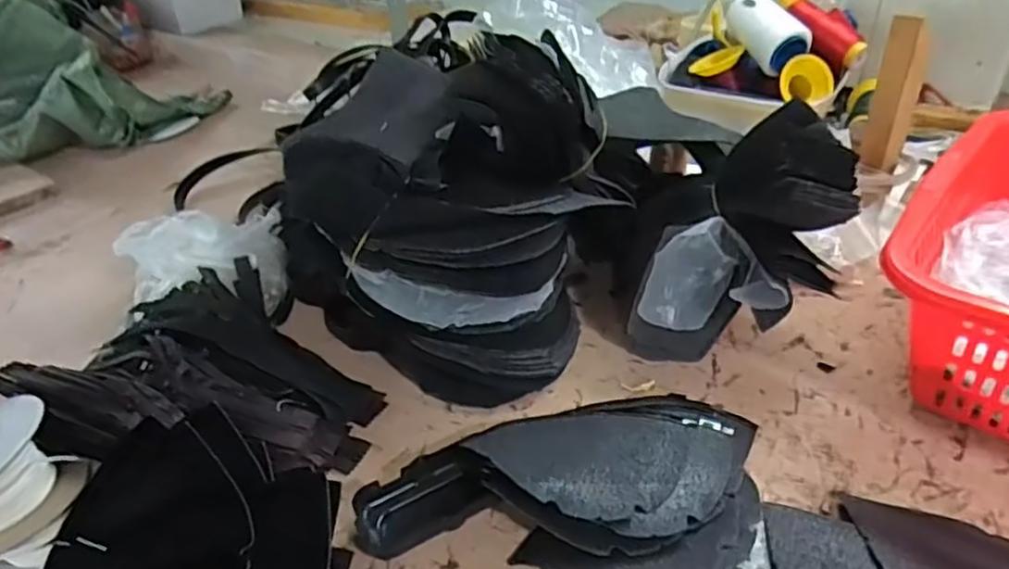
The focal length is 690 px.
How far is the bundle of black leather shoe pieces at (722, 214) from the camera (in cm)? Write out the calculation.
Opposite edges: (615, 289), (856, 178)
Real span ≈ 22.0 cm
Span in pixels = √((856 - 615)² + (289 - 178)²) = 265 px
Distance = focal length × real span / span in pixels = 690 × 22.0 / 265 = 57.3 cm
